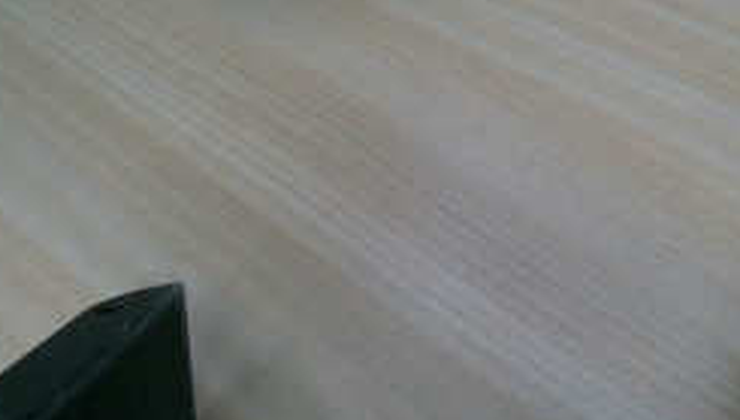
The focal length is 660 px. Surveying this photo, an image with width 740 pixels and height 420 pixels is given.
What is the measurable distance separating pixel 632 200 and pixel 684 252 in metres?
0.013

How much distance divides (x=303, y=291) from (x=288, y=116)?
0.038 metres

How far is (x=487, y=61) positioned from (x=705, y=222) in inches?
2.07

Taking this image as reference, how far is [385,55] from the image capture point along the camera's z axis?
137 mm

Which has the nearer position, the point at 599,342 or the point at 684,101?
the point at 599,342

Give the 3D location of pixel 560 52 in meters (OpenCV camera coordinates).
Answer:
(0.039, -0.032, 0.134)

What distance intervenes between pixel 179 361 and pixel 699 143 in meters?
0.098

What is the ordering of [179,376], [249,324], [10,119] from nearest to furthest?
[179,376] → [249,324] → [10,119]

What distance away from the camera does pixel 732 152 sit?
4.66 inches

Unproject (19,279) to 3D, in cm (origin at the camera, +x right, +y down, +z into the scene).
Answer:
(-5.9, 1.2, 11.5)

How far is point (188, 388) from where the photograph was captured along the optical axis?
0.313 feet

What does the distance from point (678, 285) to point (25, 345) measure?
10.7 cm

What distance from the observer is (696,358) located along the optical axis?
0.323 ft

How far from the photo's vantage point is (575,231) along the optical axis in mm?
112

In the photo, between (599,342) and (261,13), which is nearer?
(599,342)

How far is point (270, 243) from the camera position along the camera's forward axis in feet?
0.378

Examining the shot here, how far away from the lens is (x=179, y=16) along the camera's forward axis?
0.147 m

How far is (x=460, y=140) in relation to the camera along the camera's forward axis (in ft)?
0.407

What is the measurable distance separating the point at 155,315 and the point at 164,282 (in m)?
0.039

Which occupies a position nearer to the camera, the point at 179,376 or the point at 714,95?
the point at 179,376

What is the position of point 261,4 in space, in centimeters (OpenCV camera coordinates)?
(-2.3, -4.4, 14.7)

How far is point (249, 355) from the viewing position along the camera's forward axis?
0.105 m

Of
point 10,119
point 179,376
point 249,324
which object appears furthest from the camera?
point 10,119
